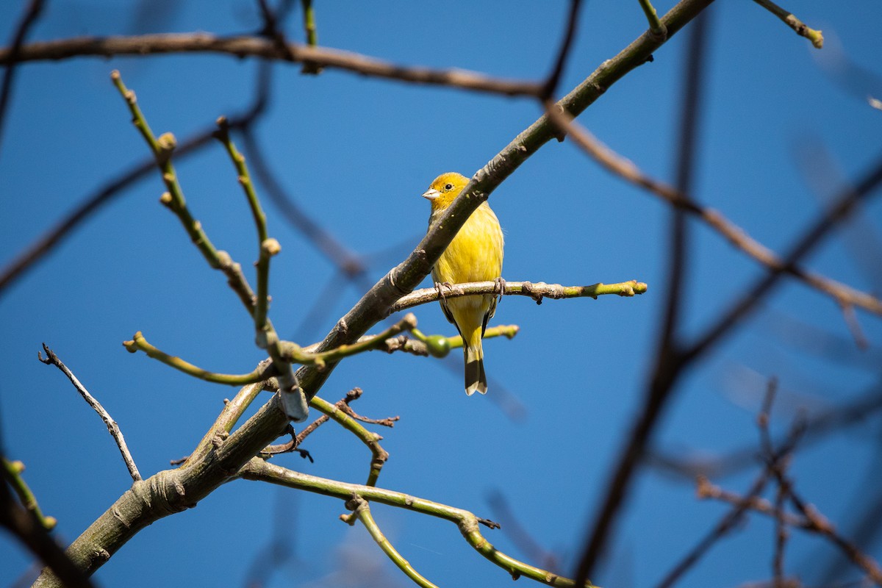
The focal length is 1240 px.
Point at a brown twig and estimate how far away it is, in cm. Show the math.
Position in the image: (97, 408)
Edges: (44, 343), (140, 478)
Apparent size = √((140 − 44)² + (478 − 343)²) = 166 px
Real size ≈ 9.7 cm
Distance = focal length × real size / apparent size = 1240 × 9.7 / 166 = 72.5 cm
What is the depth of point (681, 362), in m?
0.451
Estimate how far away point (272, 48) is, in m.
0.514
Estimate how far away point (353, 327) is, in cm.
71.9
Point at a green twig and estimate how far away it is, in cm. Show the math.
Position in the image: (520, 290)
Edges: (392, 306), (645, 287)
Apparent size = √((645 − 392)² + (306 − 287)²) = 254 px
Real size ≈ 15.9 cm
Distance = focal length × real size / apparent size = 1240 × 15.9 / 254 = 77.6 cm
